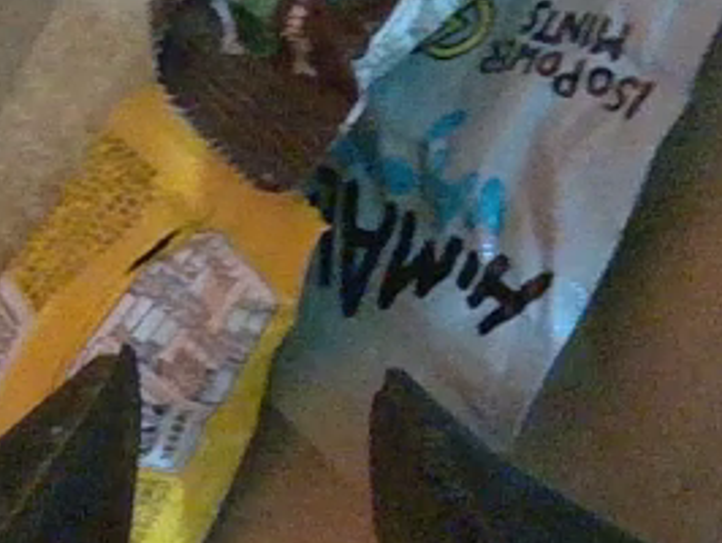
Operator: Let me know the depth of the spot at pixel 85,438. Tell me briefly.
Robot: Roughly 0.110 m from the viewpoint.
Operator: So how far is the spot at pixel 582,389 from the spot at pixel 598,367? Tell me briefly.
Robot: 0.004 m or so.
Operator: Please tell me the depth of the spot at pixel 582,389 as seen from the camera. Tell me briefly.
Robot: The spot at pixel 582,389 sits about 0.150 m away.
